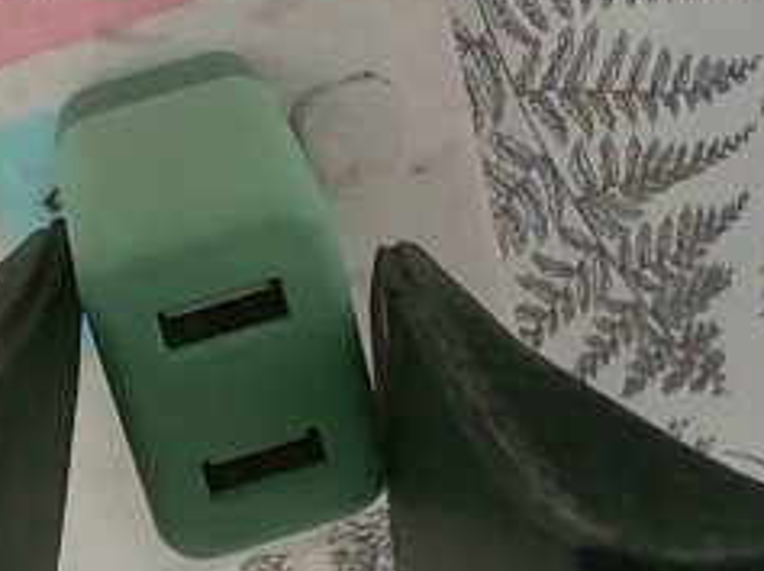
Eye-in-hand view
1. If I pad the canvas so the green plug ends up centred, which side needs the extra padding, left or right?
Left.
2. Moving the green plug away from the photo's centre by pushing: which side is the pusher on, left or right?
Right.
